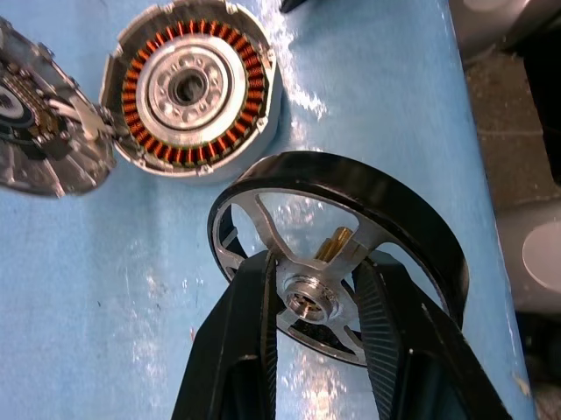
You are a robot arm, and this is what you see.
Prompt: the depth at the spoked rotor at column 337, row 254 (centimeters)?
Response: 9.7 cm

Prompt: the depth at the spot at column 375, row 278 (centimeters)?
Response: 7.9 cm

Prompt: the depth at the spot at column 436, row 15 (centimeters)?
Response: 19.4 cm

Prompt: the depth at the spot at column 74, row 254 (centimeters)?
Response: 20.8 cm

Prompt: the depth at the spot at column 335, row 343 (centimeters)?
Response: 12.6 cm

Prompt: the depth at the spot at column 39, row 18 (centimeters)?
Response: 22.6 cm

Prompt: Work out how far the spot at column 485, row 263 is from the camera's viewpoint. [centimeters]
Response: 17.8 cm

